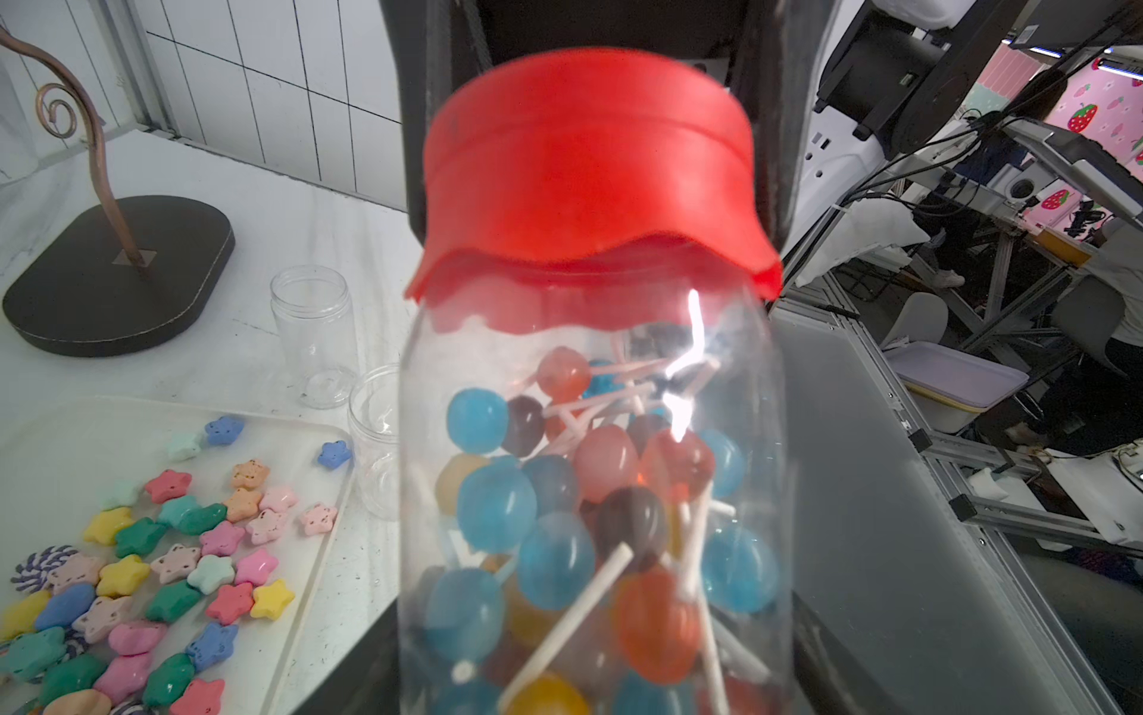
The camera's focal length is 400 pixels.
The red lid at (589, 150) stays where it is. Does the jar at (311, 304) need to be moved left or right to reach it?
=> Right.
How does the jar at (311, 304) compare with the red lid at (589, 150) in distance from the camera? Answer farther or closer.
=> Farther.
